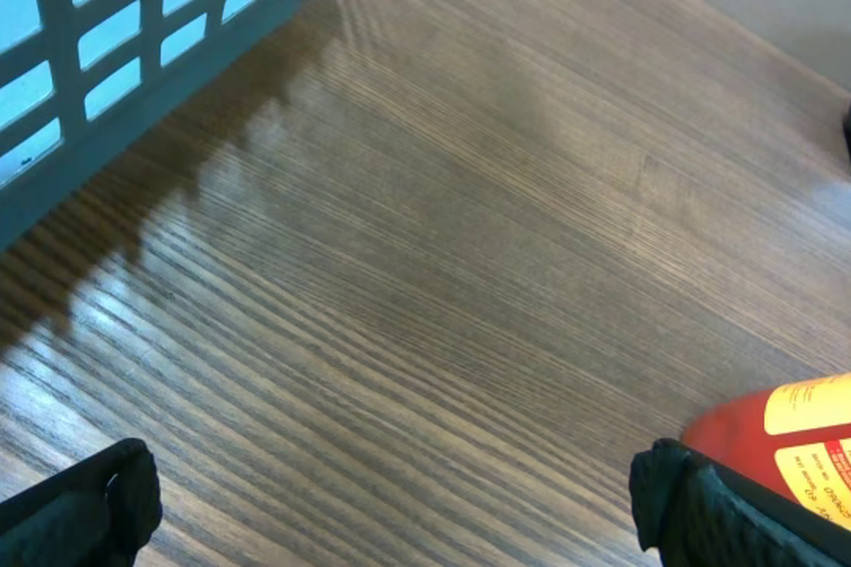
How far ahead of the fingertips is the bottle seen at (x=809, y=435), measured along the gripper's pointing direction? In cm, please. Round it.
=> 7 cm
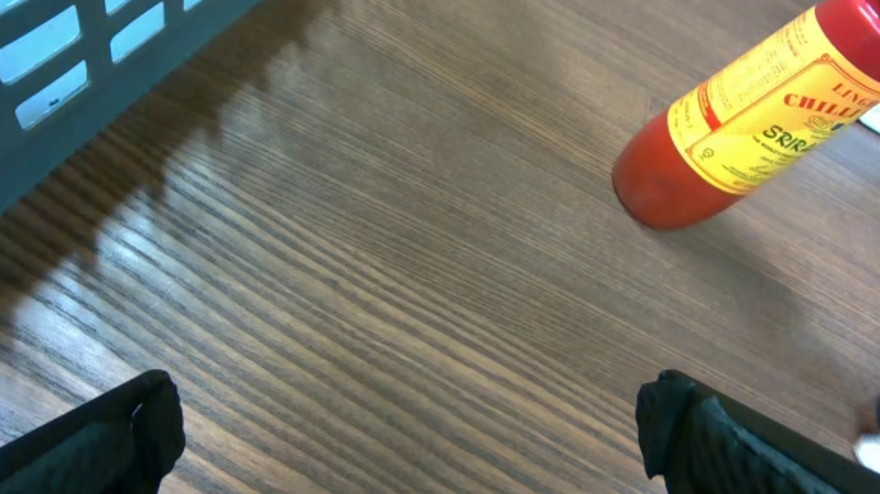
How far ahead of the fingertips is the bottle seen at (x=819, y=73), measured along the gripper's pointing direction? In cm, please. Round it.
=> 13 cm
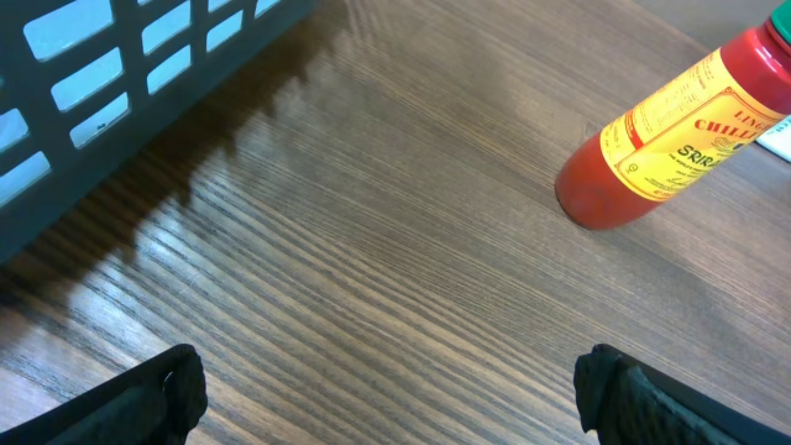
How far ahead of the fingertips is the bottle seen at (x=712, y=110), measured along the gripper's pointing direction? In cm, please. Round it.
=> 13 cm
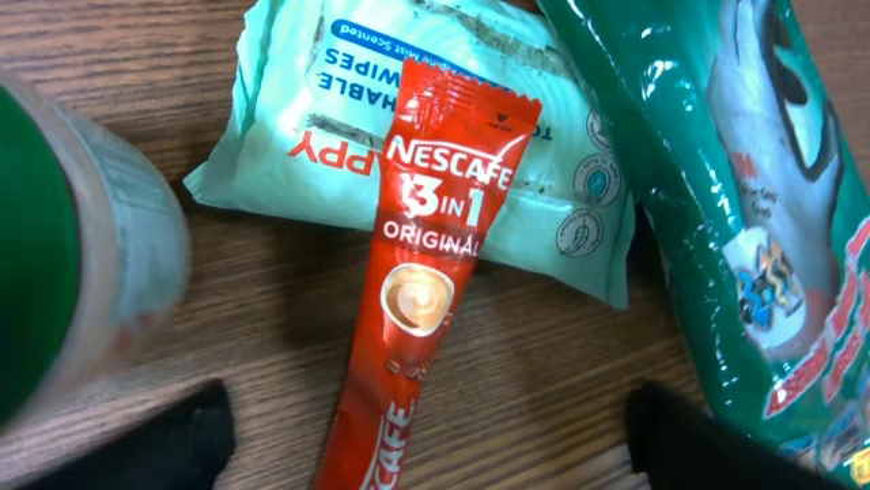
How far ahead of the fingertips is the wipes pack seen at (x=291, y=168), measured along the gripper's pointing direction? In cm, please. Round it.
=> 3 cm
